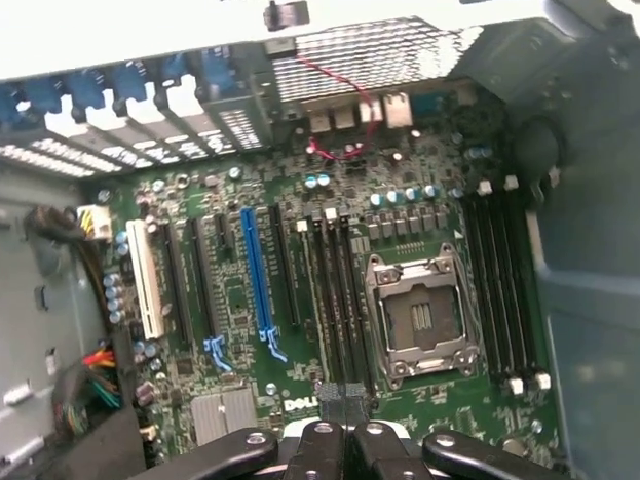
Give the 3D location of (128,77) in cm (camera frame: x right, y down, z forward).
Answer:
(-8.8, -7.5, 18.7)

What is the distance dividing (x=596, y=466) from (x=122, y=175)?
1.311 ft

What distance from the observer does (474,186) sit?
296mm

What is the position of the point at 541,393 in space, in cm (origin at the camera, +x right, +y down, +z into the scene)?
(17.3, 11.9, 30.9)

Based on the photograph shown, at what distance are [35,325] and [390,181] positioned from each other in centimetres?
25.4

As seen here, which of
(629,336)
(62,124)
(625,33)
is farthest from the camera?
(629,336)

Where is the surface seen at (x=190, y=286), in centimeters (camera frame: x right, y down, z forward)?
(-9.9, 3.6, 30.8)

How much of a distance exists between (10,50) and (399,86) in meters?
0.214

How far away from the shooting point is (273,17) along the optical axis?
6.23 inches

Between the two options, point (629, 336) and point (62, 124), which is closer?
point (62, 124)

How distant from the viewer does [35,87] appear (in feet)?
0.604

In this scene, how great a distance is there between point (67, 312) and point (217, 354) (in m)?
0.104

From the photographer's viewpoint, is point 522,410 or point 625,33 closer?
point 625,33

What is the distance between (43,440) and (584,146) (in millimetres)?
356

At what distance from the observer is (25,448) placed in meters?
0.211

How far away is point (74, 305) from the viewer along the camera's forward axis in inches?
10.91

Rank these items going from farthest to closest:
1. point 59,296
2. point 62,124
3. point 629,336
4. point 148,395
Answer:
point 148,395 → point 59,296 → point 629,336 → point 62,124

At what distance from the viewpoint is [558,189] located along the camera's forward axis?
27.0 cm

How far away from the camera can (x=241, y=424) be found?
29.8 centimetres

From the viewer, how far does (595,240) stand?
0.243 m

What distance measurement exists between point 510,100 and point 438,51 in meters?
0.064

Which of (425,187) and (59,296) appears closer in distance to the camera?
(59,296)

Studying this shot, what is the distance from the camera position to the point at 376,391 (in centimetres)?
30.7
